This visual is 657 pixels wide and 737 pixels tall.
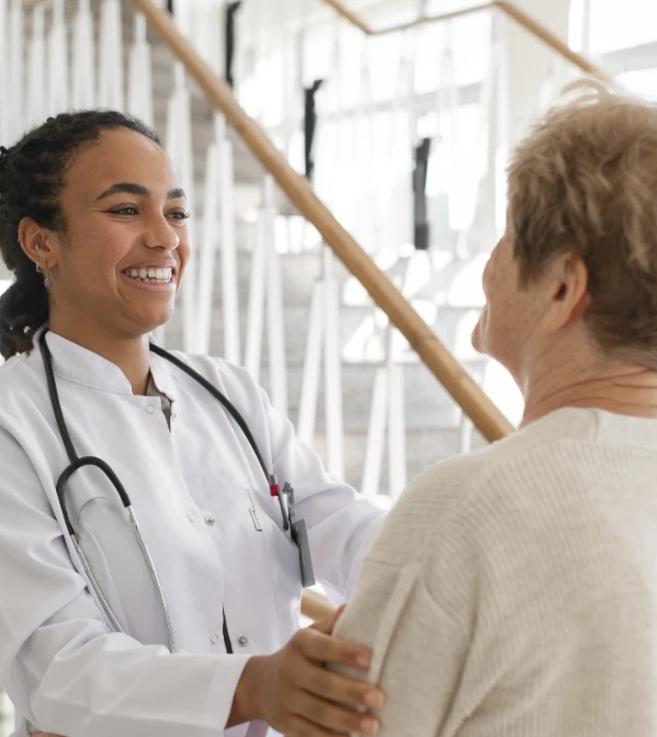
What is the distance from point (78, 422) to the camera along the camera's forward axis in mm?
1399

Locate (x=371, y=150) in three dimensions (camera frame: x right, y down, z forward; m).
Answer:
(0.21, -1.05, 5.44)

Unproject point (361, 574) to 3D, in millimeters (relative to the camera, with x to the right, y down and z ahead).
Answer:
(28, 176, 948)

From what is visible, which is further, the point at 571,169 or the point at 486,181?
the point at 486,181

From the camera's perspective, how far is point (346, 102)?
297 inches

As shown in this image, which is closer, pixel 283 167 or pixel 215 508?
pixel 215 508

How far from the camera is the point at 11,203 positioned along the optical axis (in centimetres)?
156

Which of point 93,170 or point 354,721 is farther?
point 93,170

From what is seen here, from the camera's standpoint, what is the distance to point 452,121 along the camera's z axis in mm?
5282

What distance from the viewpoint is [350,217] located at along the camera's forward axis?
7045 millimetres

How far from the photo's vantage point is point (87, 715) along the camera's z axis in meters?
1.15

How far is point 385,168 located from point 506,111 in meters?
0.76

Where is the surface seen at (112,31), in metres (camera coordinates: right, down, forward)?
(-0.79, -1.24, 4.12)

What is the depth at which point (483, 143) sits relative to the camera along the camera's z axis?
5165 mm

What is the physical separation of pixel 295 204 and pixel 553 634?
1.92m

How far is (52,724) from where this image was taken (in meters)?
1.19

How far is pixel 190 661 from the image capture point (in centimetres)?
114

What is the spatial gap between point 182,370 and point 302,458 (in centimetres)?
22

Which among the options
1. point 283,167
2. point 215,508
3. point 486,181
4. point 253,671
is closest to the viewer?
point 253,671

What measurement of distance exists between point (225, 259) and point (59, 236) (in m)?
1.97

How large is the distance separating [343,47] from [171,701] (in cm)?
776

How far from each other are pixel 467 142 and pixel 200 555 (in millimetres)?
6079

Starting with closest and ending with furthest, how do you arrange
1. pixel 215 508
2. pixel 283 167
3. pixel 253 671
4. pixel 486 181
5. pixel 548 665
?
pixel 548 665 < pixel 253 671 < pixel 215 508 < pixel 283 167 < pixel 486 181
